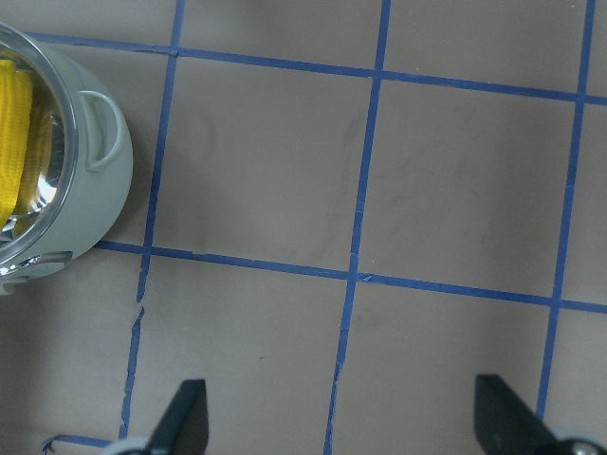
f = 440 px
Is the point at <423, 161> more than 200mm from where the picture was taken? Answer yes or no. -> Yes.
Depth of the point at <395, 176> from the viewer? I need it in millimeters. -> 508mm.
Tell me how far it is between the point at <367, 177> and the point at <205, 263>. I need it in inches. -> 8.5in.
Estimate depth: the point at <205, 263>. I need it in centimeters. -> 51.8cm.
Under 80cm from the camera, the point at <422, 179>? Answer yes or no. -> Yes.
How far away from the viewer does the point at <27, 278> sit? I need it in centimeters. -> 45.2cm.
